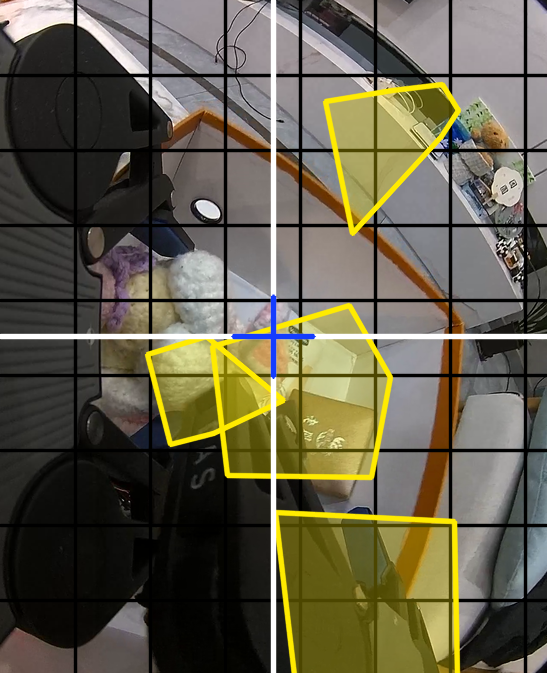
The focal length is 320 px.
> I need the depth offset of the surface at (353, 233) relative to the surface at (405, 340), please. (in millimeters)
-68 millimeters
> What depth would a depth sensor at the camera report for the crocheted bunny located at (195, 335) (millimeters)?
115 millimeters
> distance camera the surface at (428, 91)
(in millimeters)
876 millimeters
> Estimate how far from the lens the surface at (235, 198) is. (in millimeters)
176 millimeters
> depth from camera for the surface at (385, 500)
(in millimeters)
172 millimeters
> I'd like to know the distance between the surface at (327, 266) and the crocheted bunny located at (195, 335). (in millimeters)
118 millimeters
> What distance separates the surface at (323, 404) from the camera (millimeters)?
194 millimeters
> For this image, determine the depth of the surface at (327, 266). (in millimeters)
203 millimeters
